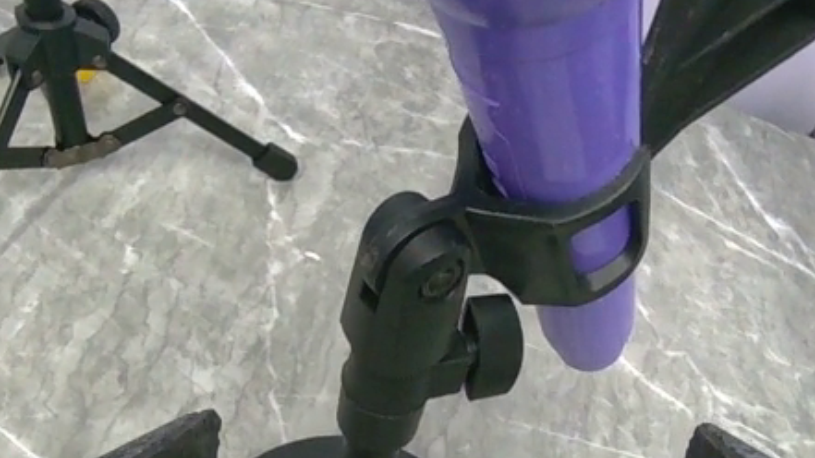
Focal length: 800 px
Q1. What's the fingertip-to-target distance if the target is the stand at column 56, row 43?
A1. The fingertips are 28.5cm from the stand at column 56, row 43.

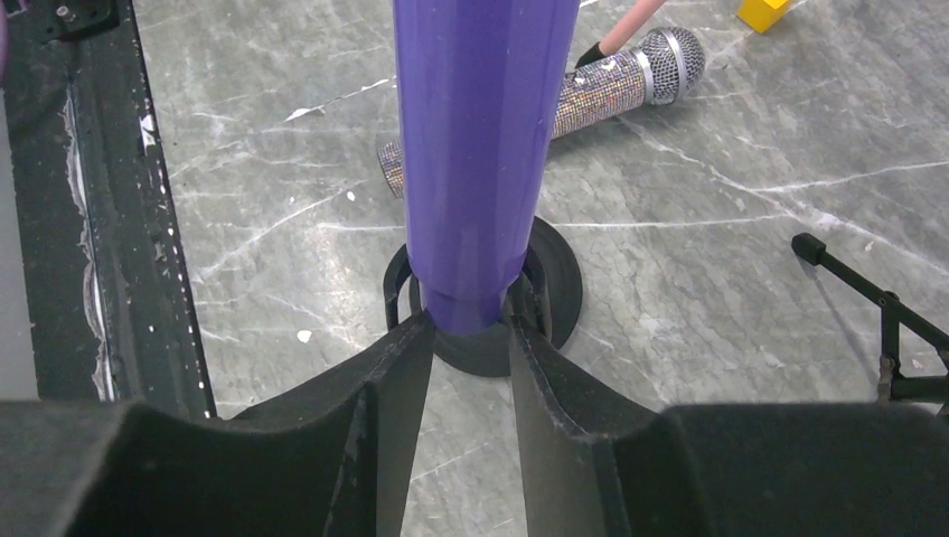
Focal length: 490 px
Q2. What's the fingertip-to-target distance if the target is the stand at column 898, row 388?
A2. The fingertips are 27.2cm from the stand at column 898, row 388.

